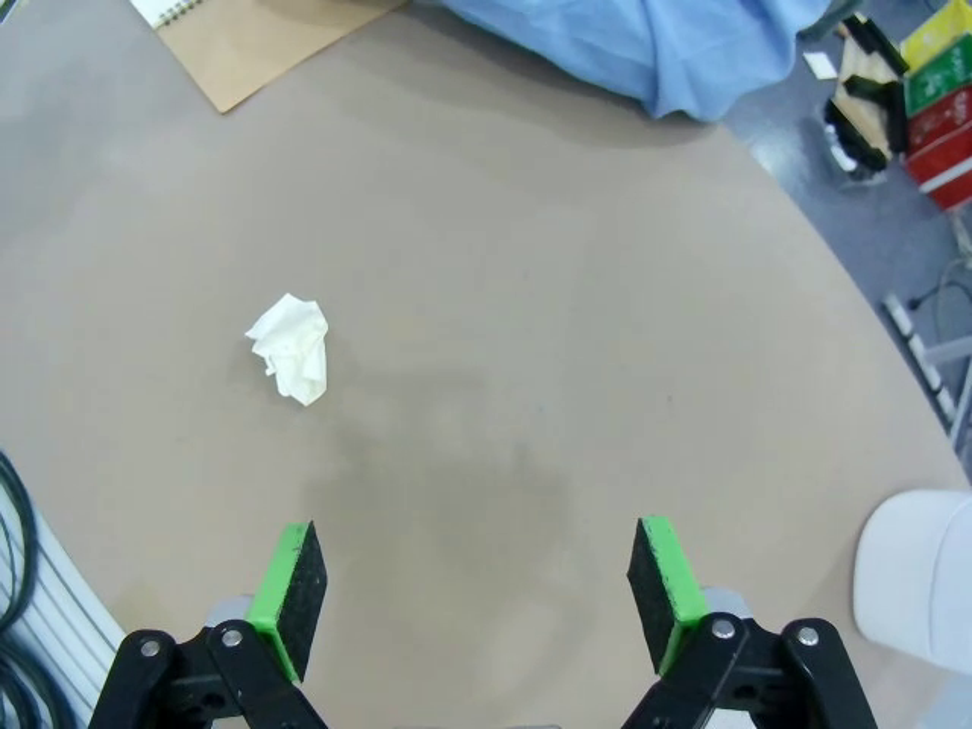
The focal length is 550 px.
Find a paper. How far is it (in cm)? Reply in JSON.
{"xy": [289, 333], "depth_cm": 31.5}
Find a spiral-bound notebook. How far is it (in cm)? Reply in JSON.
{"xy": [234, 46], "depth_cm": 35.1}
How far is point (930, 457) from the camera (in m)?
0.385
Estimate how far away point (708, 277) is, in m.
0.373
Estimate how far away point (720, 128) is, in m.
0.391
